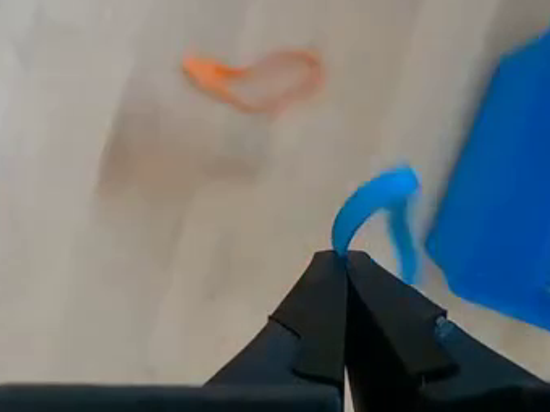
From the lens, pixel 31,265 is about 10.4 in away.
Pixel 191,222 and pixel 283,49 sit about 4.1 in from each other.
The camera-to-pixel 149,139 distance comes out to 10.5 in.
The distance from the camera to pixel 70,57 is 9.9 in.
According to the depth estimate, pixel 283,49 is 10.8 in from the camera.
